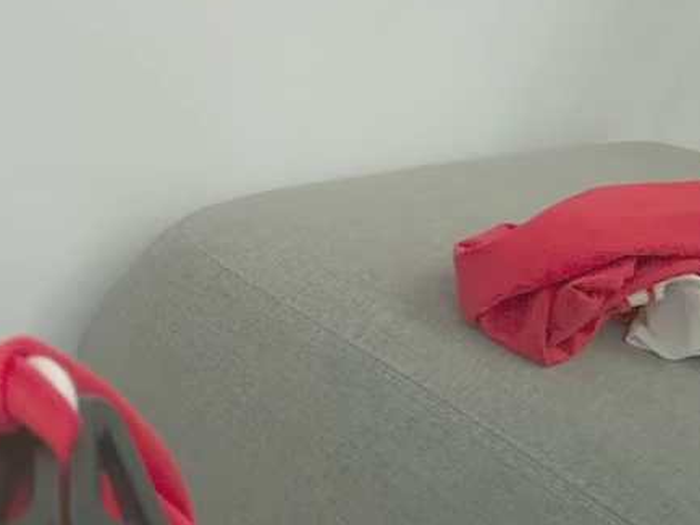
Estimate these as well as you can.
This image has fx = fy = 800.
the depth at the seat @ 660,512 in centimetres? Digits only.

40.9

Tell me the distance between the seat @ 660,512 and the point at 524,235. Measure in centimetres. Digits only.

14.9

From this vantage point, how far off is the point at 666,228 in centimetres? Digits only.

46.9

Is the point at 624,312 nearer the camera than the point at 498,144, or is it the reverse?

point at 624,312

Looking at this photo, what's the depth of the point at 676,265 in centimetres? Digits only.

46.8

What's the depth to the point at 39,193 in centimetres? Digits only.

48.9

